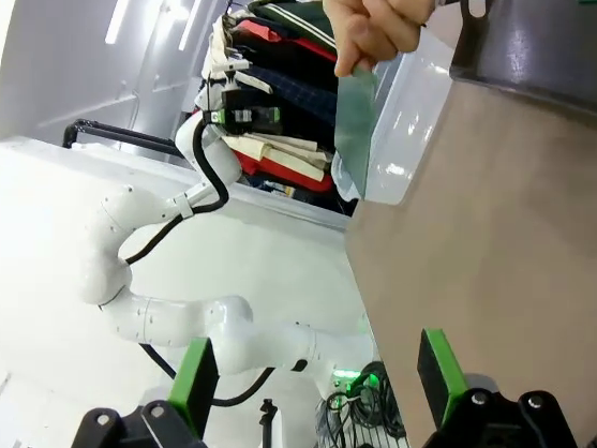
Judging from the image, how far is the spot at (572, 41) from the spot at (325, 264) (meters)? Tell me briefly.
As the crow flies, the spot at (572, 41) to the spot at (325, 264) is 1.757 meters.

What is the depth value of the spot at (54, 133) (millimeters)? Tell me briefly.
Along the camera's viewing axis, the spot at (54, 133) is 2363 millimeters out.

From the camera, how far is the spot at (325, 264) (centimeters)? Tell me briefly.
Relative to the camera, the spot at (325, 264) sits at a depth of 198.5 centimeters.

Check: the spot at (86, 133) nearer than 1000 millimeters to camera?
nope

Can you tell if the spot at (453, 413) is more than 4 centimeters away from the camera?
yep

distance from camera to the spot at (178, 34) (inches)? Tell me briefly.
The camera is separated from the spot at (178, 34) by 177.2 inches.

